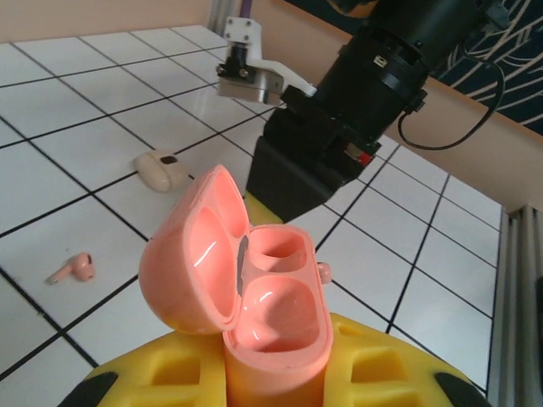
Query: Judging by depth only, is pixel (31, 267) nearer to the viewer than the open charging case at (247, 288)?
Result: no
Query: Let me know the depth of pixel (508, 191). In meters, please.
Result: 0.660 m
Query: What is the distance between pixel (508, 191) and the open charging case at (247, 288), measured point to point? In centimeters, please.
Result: 73.2 cm
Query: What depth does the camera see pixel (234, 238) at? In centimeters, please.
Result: 8.8 cm
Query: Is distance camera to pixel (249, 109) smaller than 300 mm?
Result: no
